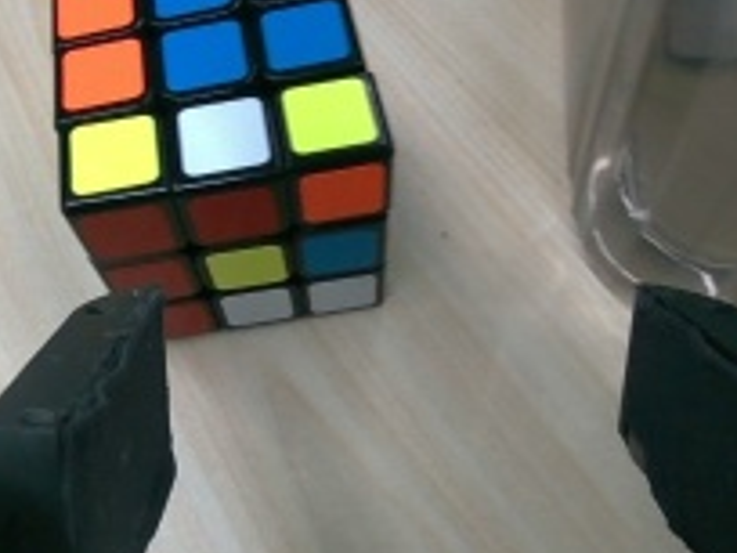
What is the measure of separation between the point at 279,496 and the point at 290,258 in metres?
0.049

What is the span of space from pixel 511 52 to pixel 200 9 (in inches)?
3.85

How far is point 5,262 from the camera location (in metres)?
0.187

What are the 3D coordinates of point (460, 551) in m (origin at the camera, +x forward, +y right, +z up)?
(0.155, 0.018, -0.054)

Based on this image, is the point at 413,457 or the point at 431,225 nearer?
the point at 413,457

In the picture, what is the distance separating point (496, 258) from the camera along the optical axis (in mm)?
185

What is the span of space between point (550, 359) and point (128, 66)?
4.14 inches

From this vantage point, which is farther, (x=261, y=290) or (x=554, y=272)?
(x=554, y=272)

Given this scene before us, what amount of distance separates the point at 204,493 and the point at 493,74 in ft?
0.423

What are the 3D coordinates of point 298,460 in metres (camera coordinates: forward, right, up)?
(0.163, -0.015, -0.039)

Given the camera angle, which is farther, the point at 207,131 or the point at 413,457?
the point at 413,457

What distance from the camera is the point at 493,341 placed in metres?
0.175

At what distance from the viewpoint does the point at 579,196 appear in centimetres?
19.1

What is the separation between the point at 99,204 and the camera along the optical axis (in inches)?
4.98

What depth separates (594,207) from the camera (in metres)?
0.187

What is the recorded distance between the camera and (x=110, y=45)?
142 mm

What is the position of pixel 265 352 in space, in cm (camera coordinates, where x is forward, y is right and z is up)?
(17.5, -2.3, -1.7)

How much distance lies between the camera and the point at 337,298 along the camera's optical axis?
171mm

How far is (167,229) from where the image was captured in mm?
135

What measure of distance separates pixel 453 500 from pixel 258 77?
91mm

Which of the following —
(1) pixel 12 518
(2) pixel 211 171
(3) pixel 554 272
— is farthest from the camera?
(3) pixel 554 272

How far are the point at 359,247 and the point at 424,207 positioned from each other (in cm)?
4.2

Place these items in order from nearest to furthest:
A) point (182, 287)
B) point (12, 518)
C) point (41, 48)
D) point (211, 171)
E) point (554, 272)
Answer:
point (12, 518) < point (211, 171) < point (182, 287) < point (554, 272) < point (41, 48)
